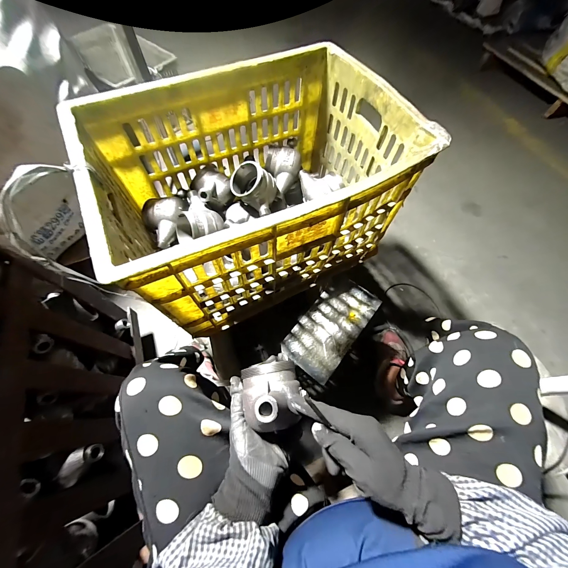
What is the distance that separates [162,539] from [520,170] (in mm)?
1971

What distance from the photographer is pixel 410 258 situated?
39.01 inches

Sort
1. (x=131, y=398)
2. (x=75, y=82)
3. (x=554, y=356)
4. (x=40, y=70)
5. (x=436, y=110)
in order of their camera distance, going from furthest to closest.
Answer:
(x=436, y=110) > (x=554, y=356) > (x=75, y=82) > (x=40, y=70) > (x=131, y=398)

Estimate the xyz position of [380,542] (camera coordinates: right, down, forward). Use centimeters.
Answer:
(10.0, 26.7, 26.3)

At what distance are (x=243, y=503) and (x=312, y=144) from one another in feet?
2.420

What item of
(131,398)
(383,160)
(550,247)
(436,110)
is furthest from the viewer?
(436,110)

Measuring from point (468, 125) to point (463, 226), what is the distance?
0.680 metres

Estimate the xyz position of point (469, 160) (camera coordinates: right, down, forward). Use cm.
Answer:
(98.6, -65.7, 135.0)

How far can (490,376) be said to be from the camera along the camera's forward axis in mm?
357

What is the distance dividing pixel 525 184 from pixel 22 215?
198.3 centimetres

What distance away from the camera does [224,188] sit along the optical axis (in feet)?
1.834

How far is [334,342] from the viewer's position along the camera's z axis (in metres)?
0.545

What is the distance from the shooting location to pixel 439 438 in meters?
0.366

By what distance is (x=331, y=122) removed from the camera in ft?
1.941

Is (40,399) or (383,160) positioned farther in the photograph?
(383,160)

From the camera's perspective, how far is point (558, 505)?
63.2cm

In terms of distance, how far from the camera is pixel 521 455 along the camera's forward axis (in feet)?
1.058

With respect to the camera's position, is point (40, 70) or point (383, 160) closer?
point (383, 160)

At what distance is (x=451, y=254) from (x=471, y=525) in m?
0.978

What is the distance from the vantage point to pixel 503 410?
13.31 inches

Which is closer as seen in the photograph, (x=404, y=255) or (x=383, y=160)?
(x=383, y=160)

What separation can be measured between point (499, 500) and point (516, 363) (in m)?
0.183

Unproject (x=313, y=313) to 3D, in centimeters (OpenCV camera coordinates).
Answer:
(6.6, 6.6, 57.7)
